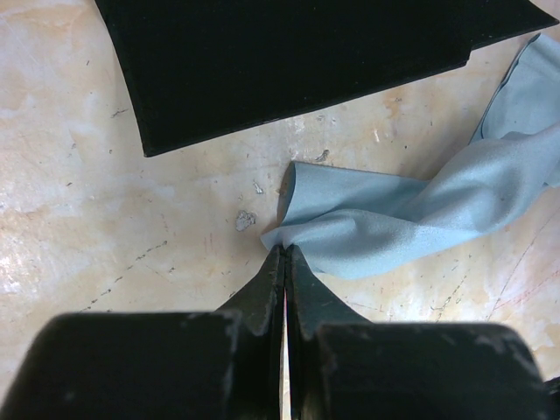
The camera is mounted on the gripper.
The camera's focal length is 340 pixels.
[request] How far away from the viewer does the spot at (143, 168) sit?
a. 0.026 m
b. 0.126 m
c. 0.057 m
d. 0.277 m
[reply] b
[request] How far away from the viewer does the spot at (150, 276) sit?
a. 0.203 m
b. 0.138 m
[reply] b
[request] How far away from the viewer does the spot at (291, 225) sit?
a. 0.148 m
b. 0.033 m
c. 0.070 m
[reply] a
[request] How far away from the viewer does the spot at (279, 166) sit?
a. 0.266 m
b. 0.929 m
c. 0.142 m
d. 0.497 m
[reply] c
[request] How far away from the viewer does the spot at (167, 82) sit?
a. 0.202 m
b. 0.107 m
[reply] b
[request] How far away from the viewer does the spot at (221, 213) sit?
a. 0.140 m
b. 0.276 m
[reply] a
